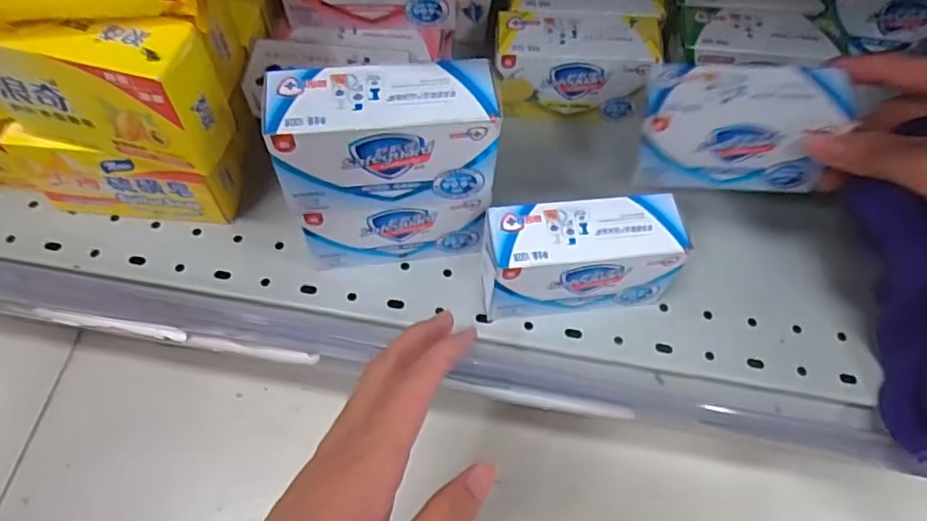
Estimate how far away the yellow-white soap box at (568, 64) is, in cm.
39.0
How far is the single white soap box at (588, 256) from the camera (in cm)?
32.7
